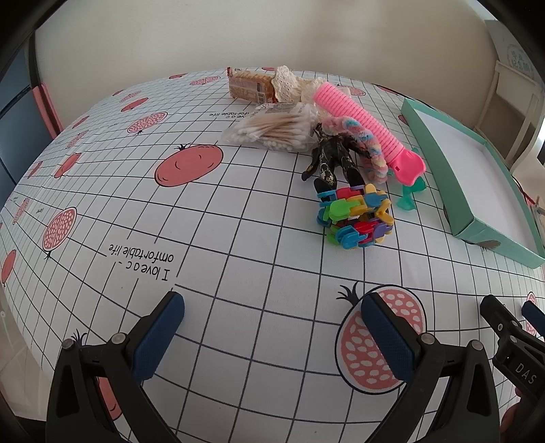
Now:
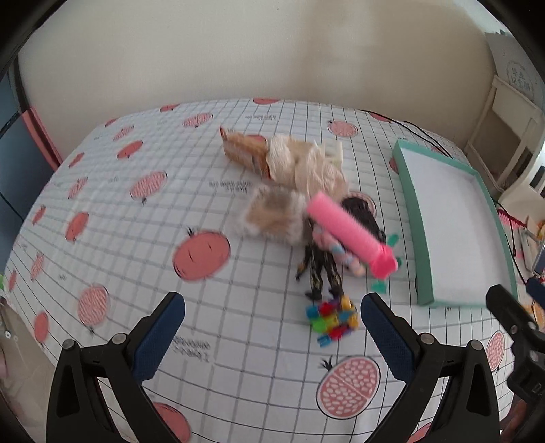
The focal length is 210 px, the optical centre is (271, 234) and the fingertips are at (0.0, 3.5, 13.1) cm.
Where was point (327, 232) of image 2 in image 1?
[339, 113]
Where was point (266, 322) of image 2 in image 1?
[259, 226]
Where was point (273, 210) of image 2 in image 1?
[276, 112]
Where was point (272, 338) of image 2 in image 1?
[266, 251]
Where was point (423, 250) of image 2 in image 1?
[450, 177]
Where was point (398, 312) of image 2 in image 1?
[432, 237]
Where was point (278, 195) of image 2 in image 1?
[283, 105]
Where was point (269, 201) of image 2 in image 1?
[272, 108]
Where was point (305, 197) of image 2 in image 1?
[312, 107]
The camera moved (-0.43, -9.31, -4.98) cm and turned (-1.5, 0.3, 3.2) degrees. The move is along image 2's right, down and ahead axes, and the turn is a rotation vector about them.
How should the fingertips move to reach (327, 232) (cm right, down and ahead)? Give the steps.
In image 1: (339, 113)
Lens distortion: too large to triangulate
Depth ≈ 18.3 cm
Right of the camera = (x - centre x) × depth / focal length = (327 - 271) × 18.3 / 210 = 4.9 cm
Down from the camera = (y - centre y) × depth / focal length = (232 - 234) × 18.3 / 210 = -0.2 cm
From the fingertips = (right, down, depth) - fingertips = (4.9, -0.2, 18.3) - (0.0, 3.5, 13.1) = (4.9, -3.7, 5.2) cm
Would the fingertips close on that exact spot? no
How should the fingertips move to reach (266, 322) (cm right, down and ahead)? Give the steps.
In image 1: (259, 226)
Lens distortion: small
Corrected for the turn = (259, 226) rotated by (1.5, -0.3, -3.2) degrees = (257, 221)
Shift in y = 221 - 322 = -101 px
Pixels from centre = 221 - 234 = -13 px
Depth = (focal length × move down - pixels from centre × move ahead) / shift = (210 × (-9.31) - (-13) × (-4.98)) / (-101) = (-1955.1 - 64.74) / (-101) = -2019.84 / (-101) = 20.0 cm
Right of the camera ≈ -0.5 cm
Down from the camera ≈ 8.9 cm
From the fingertips = (right, down, depth) - fingertips = (-0.5, 8.9, 20.0) - (0.0, 3.5, 13.1) = (-0.5, 5.4, 6.9) cm
Would the fingertips close on that exact spot? no
